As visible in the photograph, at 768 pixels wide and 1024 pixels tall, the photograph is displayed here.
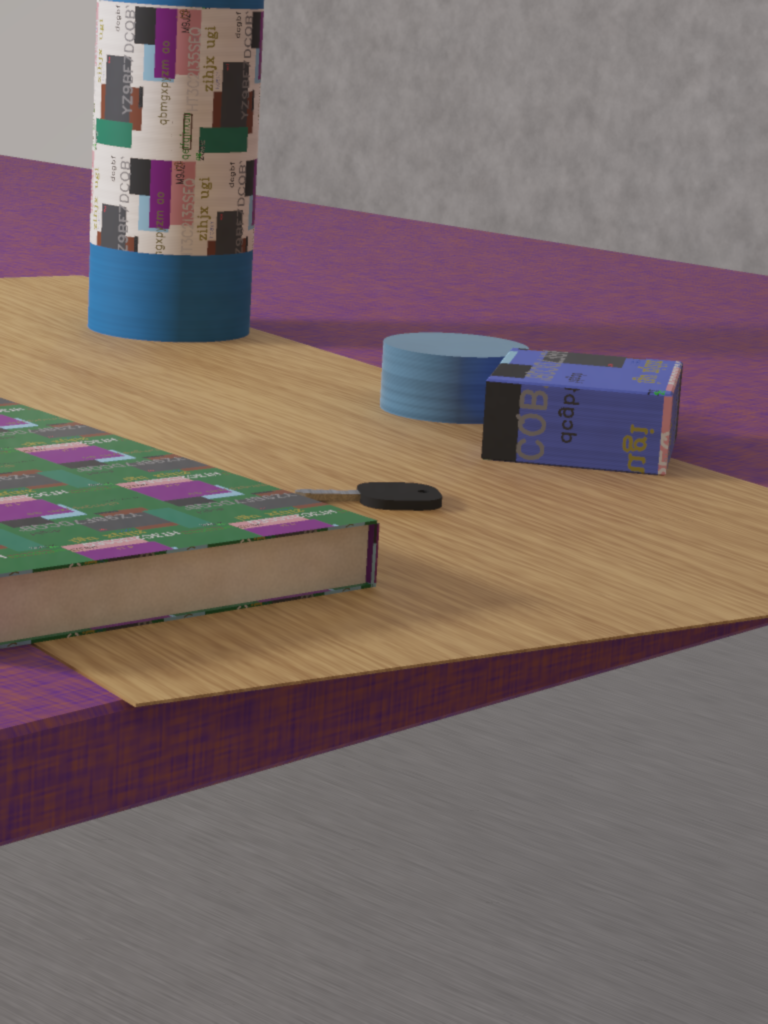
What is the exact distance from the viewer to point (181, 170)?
1095 mm

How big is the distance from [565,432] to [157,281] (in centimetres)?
28.6

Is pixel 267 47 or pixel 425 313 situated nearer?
pixel 425 313

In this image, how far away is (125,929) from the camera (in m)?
2.286

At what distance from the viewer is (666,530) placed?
31.58 inches

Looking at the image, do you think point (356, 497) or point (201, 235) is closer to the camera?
point (356, 497)

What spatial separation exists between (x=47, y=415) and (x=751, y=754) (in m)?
2.164

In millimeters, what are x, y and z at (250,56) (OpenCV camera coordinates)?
(-60, -206, 1103)

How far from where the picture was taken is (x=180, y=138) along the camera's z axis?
3.581 feet

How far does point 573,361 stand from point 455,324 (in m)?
0.287

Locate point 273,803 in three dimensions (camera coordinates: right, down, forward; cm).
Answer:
(-11.9, 31.5, 264.1)

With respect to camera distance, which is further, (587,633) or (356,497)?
(356,497)

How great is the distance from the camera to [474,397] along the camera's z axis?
0.960 metres

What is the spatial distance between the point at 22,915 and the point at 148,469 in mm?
1621

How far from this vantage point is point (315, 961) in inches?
88.15

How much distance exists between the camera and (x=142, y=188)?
109.8 centimetres

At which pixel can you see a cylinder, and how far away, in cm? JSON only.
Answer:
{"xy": [439, 375], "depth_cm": 95.8}

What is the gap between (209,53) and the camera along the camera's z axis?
3.564 ft
